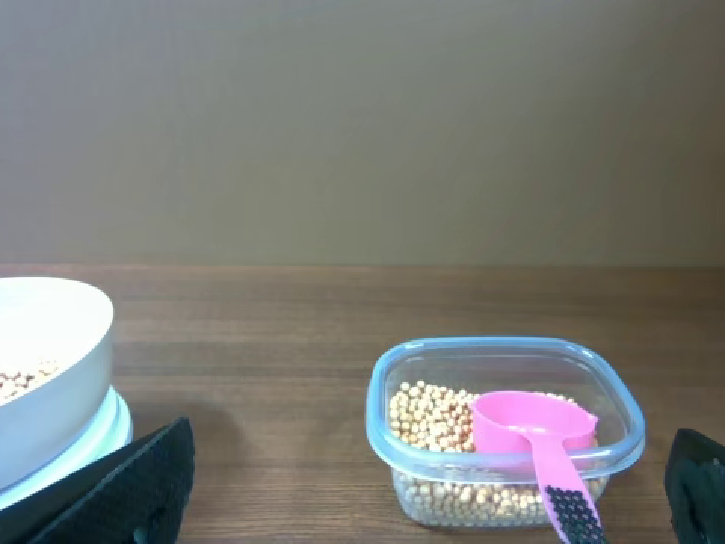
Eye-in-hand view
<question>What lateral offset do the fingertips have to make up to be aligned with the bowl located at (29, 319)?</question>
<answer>28.2 centimeters left</answer>
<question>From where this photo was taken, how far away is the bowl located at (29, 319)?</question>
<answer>33.8 centimeters</answer>
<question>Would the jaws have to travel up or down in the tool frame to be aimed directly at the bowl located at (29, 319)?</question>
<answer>down</answer>
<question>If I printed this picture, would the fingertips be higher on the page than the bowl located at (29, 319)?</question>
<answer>no</answer>
